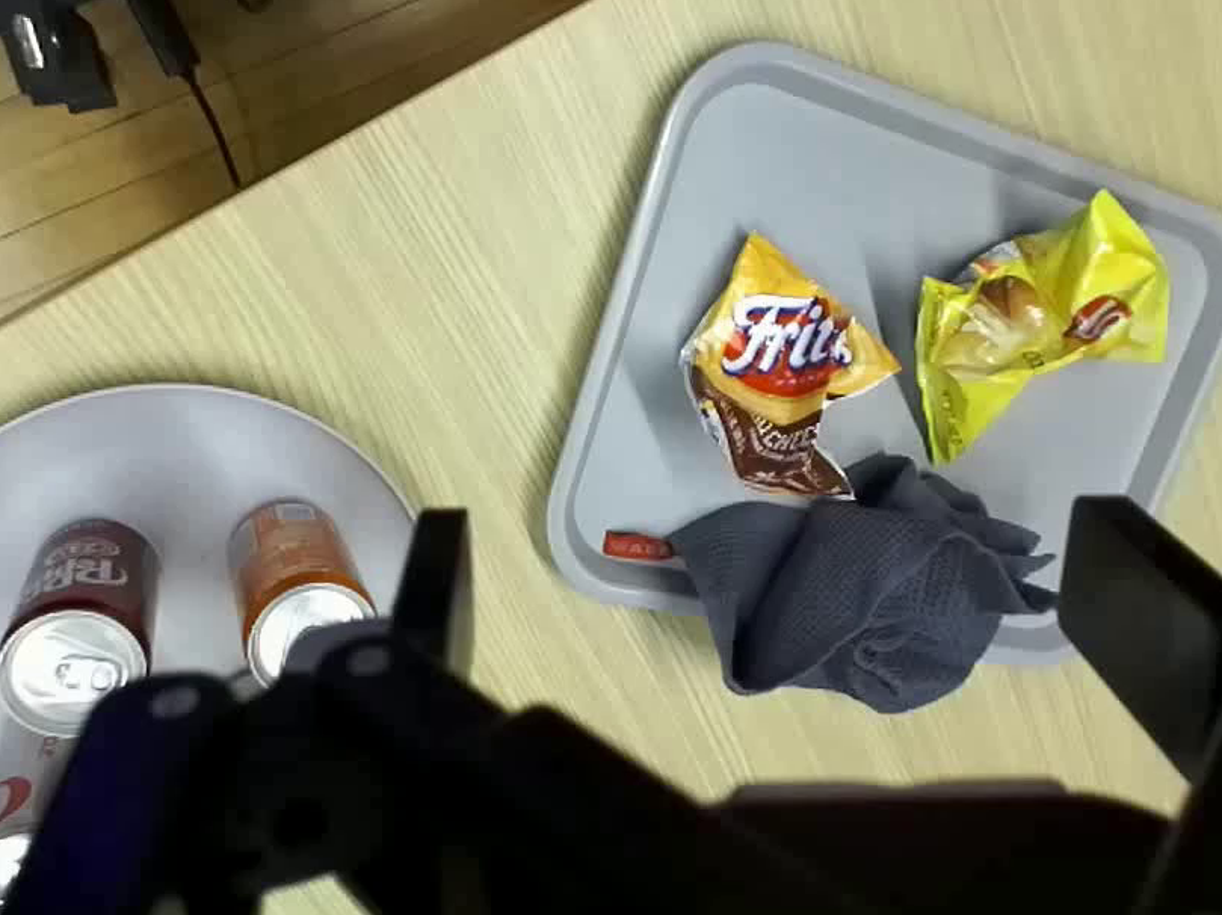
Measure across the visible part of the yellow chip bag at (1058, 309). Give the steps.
True span ≈ 14.5 cm
Endpoints: (918, 377), (1160, 261)
Apparent span = √((1160 - 918)² + (377 - 261)²) = 268 px
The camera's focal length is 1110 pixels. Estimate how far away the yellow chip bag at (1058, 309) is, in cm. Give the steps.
Distance from the camera = focal length × true span / apparent span = 1110 × 14.5 / 268 = 60.1 cm
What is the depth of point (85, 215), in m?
1.224
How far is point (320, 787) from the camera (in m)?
0.115
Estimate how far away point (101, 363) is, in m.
0.508
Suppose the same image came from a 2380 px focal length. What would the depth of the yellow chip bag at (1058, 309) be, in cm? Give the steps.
Distance from the camera = focal length × true span / apparent span = 2380 × 14.5 / 268 = 128.8 cm
